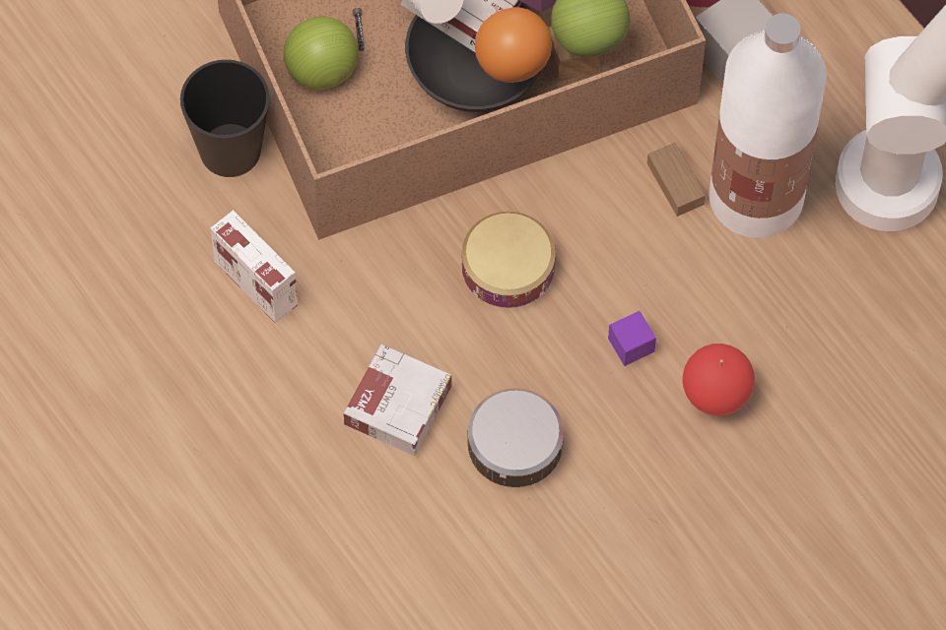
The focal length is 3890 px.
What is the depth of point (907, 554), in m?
3.44
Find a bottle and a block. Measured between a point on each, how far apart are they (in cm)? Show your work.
Bottle: at (767, 129), depth ≈ 338.6 cm
Block: at (676, 179), depth ≈ 357.9 cm
Gap across the image ≈ 7.8 cm
Depth gap = 357.9 − 338.6 = 19.3 cm
Distance = √(gap across the image² + depth gap²) = √(7.8² + 19.3²) = 20.8 cm
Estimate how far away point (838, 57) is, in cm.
365.7
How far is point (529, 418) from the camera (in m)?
3.46
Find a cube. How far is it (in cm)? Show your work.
Pixel: (632, 338)
Opposite edges: (622, 319), (641, 358)
Apparent size = √((641 − 622)² + (358 − 319)²) = 43 px
True size ≈ 3.9 cm
Depth = focal length × true size / apparent size = 3890 × 3.9 / 43 = 352.8 cm
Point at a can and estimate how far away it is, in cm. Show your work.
Pixel: (515, 437)
Opposite edges: (515, 388), (515, 486)
Apparent size = 486 − 388 = 98 px
True size ≈ 8.9 cm
Depth = focal length × true size / apparent size = 3890 × 8.9 / 98 = 353.3 cm
